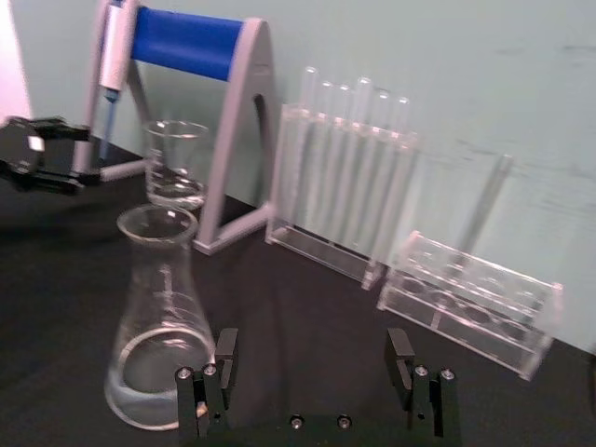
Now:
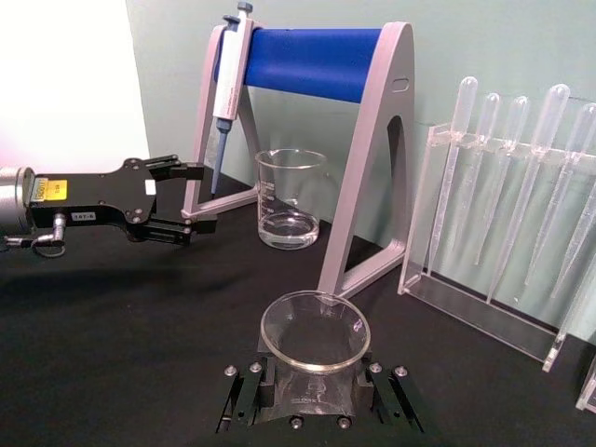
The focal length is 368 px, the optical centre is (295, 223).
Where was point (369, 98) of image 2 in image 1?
[234, 77]
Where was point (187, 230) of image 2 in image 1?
[73, 181]
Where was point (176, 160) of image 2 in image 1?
[61, 121]
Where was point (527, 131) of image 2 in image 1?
[349, 111]
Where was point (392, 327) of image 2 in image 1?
[257, 265]
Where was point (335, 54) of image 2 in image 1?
[209, 39]
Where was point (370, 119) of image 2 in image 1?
[235, 95]
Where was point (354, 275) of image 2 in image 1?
[230, 228]
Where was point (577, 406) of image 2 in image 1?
[378, 307]
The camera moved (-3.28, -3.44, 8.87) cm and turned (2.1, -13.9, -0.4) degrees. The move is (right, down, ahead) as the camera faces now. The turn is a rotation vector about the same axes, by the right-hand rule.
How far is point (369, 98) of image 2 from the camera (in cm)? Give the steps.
Match in image 1: (234, 77)
Lens distortion: small
With the camera's turn undone = (234, 77) rotated by (-2.1, 13.9, 0.4) degrees = (325, 94)
Disparity in x = 325 - 369 = -44 px
Pixels from centre = 325 - 295 = 30 px
Depth = (focal length * move right - pixels from centre * move ahead) / disparity = (368 * (-3.28) - 30 * 8.87) / (-44) = (-1207.04 - 266.1) / (-44) = -1473.14 / (-44) = 33.5 cm
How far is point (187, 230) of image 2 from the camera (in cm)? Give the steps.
Match in image 1: (73, 181)
Lens distortion: small
With the camera's turn undone = (73, 181) rotated by (-2.1, 13.9, 0.4) degrees = (182, 197)
Disparity in y = 197 - 230 = -33 px
Pixels from centre = 197 - 223 = -26 px
Depth = (focal length * move down - pixels from centre * move ahead) / disparity = (368 * (-3.44) - (-26) * 8.87) / (-33) = (-1265.92 - (-230.62)) / (-33) = -1035.3 / (-33) = 31.4 cm
